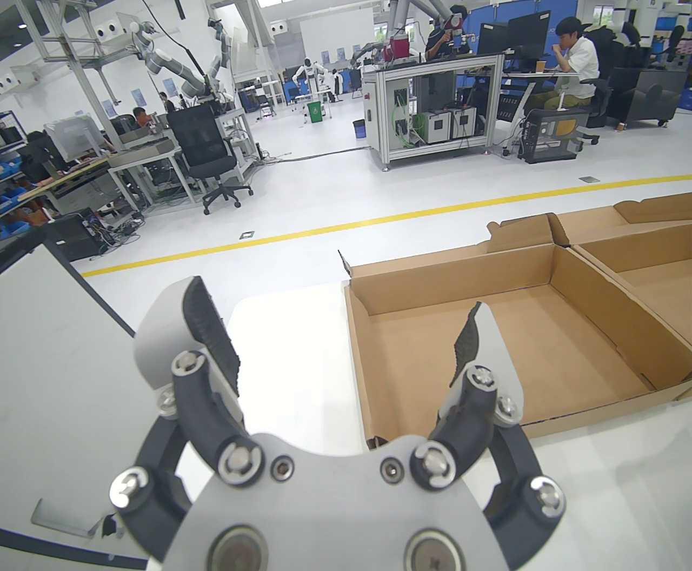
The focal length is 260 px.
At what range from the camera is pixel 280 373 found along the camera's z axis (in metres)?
0.362

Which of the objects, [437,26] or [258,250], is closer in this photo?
[258,250]

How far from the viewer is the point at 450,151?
3037mm

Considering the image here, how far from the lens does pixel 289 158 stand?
385.6 cm

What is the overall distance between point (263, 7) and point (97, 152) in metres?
4.514

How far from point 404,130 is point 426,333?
308.6 centimetres

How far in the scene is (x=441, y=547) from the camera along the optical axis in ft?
0.151

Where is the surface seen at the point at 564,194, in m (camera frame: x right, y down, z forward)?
(1.795, -0.747, 1.941)

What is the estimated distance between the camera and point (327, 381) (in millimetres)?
342

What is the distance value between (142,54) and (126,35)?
910mm

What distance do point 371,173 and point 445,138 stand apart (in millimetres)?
895

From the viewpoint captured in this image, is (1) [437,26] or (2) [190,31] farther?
(2) [190,31]

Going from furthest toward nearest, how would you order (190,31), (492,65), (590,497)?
(190,31) → (492,65) → (590,497)

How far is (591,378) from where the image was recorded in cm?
27.0

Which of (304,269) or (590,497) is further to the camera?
(304,269)

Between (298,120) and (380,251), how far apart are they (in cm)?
523.3

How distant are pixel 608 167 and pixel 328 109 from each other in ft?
17.516

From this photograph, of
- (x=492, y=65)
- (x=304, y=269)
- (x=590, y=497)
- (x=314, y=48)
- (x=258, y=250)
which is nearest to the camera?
(x=590, y=497)

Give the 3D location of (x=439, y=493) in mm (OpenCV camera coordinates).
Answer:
(23, 45, 54)

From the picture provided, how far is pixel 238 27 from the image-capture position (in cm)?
417.7

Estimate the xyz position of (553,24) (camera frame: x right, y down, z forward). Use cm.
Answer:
(220.4, -270.0, 226.7)

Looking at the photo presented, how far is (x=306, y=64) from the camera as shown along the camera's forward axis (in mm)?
5351

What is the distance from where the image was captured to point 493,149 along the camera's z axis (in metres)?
2.894
